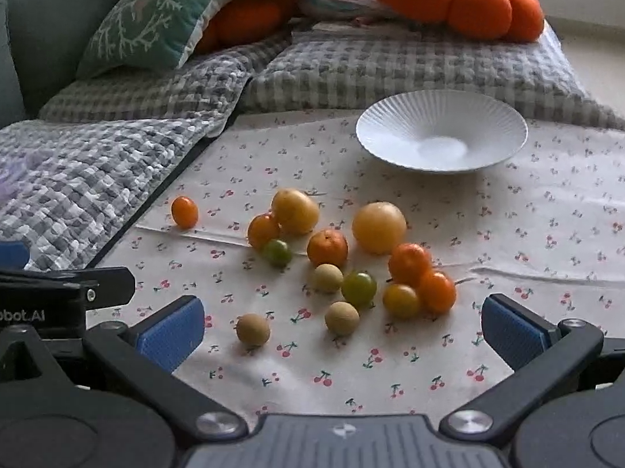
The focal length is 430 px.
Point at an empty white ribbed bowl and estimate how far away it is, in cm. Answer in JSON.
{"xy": [441, 132], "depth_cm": 56.2}
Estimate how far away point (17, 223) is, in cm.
39.4
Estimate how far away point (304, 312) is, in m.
0.360
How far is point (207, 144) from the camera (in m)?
0.629
